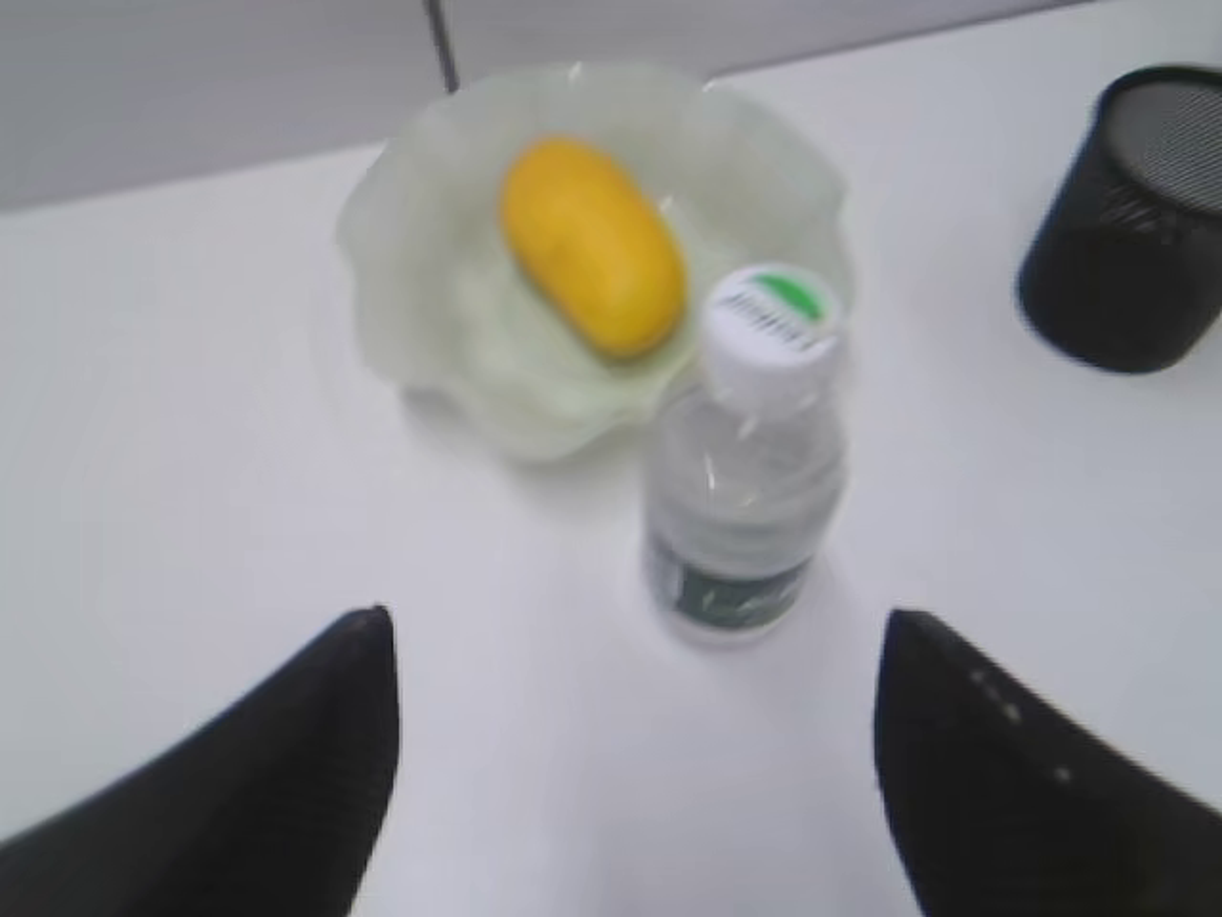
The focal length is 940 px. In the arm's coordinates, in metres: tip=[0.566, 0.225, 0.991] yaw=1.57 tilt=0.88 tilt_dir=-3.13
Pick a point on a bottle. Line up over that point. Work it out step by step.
Bottle: at (745, 480)
Spot straight below the gripper: (627, 863)
Gap right in the picture ≈ 0.032 m
Gap up in the picture ≈ 0.083 m
Picture right, in the arm's axes = (cos(yaw), sin(yaw)) = (cos(1.57), sin(1.57)) = (0.001, 1.000)
Picture up, in the arm's axes = (-sin(yaw), cos(yaw)) = (-1.000, 0.001)
Move = gap right × picture right + gap up × picture up = 0.032 × (0.001, 1.000) + 0.083 × (-1.000, 0.001) = (-0.083, 0.032) m
New position = tip + move = (0.566, 0.225) + (-0.083, 0.032) = (0.483, 0.257) m
Distance to move = √((-0.083)² + 0.032²) = 0.089 m
Lined up before moving (within 0.02 m)? 0.089 ≥ 0.02, so no
